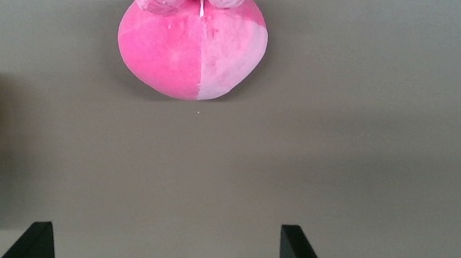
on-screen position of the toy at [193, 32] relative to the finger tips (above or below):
above
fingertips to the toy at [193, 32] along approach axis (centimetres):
26.7
